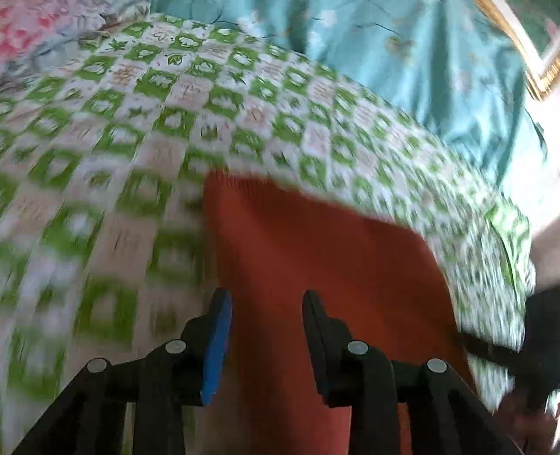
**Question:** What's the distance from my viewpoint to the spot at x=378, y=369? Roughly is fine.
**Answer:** About 66 millimeters.

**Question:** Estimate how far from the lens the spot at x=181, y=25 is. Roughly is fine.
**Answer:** About 286 millimeters.

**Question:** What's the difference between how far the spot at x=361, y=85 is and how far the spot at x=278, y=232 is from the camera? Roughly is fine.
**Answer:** About 180 millimeters.

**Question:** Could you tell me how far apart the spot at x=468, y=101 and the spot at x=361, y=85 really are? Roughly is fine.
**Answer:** About 224 millimeters.

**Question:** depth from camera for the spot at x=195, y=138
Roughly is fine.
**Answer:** About 247 millimeters.

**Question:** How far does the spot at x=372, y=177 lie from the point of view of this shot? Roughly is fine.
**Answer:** About 349 millimeters.

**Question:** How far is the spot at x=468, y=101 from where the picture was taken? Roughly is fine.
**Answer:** About 379 millimeters.

